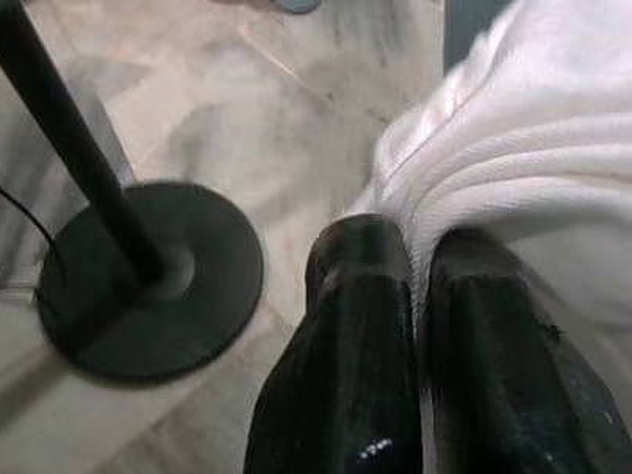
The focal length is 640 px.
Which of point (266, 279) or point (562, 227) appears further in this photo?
point (266, 279)

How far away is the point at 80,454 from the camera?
0.833 metres

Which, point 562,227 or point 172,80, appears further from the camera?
point 172,80

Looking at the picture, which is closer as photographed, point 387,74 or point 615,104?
point 615,104

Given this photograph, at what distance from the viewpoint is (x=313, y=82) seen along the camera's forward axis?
1.071 meters

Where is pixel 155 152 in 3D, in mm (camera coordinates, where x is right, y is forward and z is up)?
(-247, 1001, 131)

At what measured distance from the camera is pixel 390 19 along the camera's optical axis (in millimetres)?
1144

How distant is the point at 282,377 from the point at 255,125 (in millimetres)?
974

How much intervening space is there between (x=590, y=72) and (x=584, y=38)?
0.043 ft

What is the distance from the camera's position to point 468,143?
3.76 inches

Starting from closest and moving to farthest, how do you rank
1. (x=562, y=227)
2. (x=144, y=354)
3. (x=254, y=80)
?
(x=562, y=227), (x=144, y=354), (x=254, y=80)

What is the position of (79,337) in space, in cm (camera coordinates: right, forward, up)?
(-30.7, 86.0, -13.0)

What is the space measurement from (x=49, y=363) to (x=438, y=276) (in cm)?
89.2

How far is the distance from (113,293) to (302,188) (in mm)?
305

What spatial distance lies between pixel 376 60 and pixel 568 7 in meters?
1.009

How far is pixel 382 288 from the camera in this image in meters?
0.071

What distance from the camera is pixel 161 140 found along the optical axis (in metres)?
1.012

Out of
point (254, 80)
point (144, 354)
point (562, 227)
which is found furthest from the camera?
point (254, 80)

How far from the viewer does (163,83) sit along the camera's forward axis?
41.87 inches

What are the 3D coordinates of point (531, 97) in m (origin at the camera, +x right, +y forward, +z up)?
(0.035, 0.099, 0.023)

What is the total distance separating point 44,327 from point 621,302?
88.4 centimetres

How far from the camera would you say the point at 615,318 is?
0.086m

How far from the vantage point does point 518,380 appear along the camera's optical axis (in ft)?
0.198
